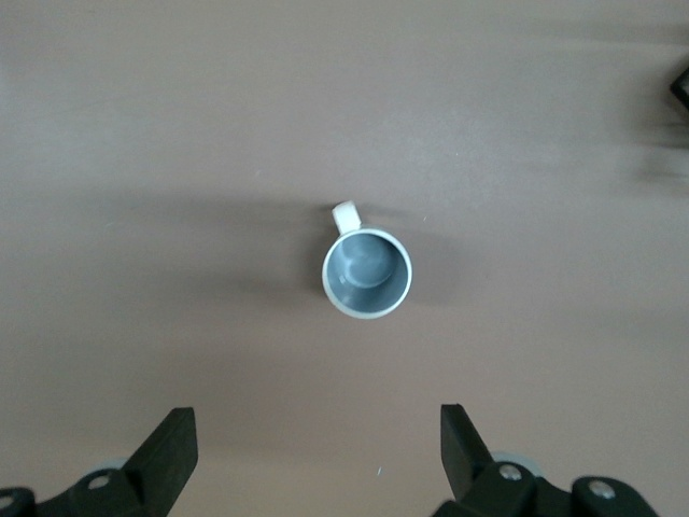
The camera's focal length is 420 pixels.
Are the camera and the spot at pixel (308, 119) separated by more than 100cm? Return a boolean. false
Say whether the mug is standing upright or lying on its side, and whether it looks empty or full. upright and empty
how far away is the spot at pixel (310, 431) from the camera in this shot
Answer in cm. Reply in plain English. The distance between the lens and the spot at pixel (310, 431) is 51.9cm.
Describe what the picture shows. A small mug with a white rim and handle and a blue-grey inside sits on a plain beige-grey surface, with two black gripper fingers at the bottom of the view and part of a dark object at the right edge.
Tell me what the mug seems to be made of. It seems to be made of glazed ceramic or smooth plastic.
